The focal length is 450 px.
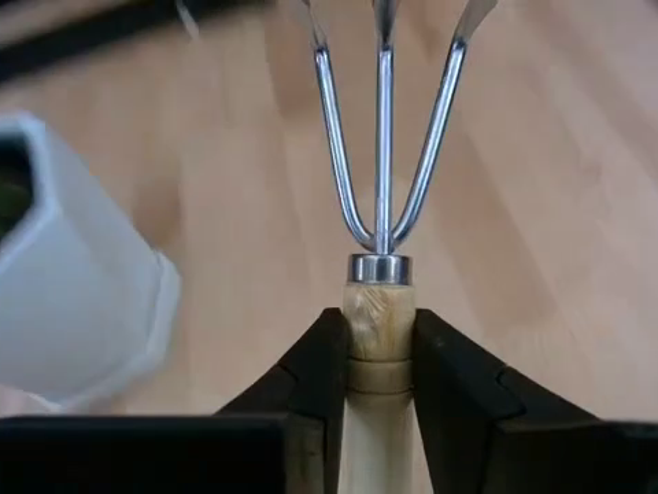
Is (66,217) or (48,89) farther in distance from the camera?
(48,89)

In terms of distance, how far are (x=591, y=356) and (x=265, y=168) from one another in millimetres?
265

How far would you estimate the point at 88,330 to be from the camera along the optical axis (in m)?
0.241

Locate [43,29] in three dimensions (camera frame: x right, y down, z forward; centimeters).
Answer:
(-34.8, -26.4, 54.1)

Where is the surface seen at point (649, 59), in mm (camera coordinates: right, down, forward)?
(242, -141, 330)

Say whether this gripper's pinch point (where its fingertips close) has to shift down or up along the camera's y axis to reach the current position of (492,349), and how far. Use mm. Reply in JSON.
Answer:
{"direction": "down", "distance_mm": 40}

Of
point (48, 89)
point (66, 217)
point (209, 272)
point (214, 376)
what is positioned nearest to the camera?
point (66, 217)

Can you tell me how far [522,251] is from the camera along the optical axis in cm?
28.1

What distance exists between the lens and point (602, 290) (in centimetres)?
26.0

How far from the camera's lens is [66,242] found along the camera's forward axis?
0.210 meters

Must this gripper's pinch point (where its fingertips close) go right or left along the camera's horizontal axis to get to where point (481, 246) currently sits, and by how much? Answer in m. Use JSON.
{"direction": "right", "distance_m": 0.089}

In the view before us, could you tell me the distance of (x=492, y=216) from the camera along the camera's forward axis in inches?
11.72

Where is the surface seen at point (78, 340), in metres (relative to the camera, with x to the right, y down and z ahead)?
(-0.135, 0.051, 0.239)

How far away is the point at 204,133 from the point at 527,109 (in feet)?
0.889

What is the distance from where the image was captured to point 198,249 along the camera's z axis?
34.2 centimetres

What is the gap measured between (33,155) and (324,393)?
22.9 cm

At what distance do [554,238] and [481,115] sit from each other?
0.115 m

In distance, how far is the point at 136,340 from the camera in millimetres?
276

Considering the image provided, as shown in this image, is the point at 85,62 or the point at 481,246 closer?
the point at 481,246

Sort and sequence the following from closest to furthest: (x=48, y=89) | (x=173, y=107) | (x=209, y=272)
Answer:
(x=209, y=272), (x=173, y=107), (x=48, y=89)

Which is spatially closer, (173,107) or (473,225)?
(473,225)

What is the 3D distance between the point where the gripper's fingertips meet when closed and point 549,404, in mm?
51

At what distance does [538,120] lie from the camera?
0.326 meters

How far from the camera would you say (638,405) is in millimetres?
228

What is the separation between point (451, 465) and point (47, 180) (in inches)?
8.50

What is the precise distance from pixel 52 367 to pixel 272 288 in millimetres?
136

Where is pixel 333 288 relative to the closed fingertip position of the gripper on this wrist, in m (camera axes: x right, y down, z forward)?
(-0.008, 0.008, 0.190)
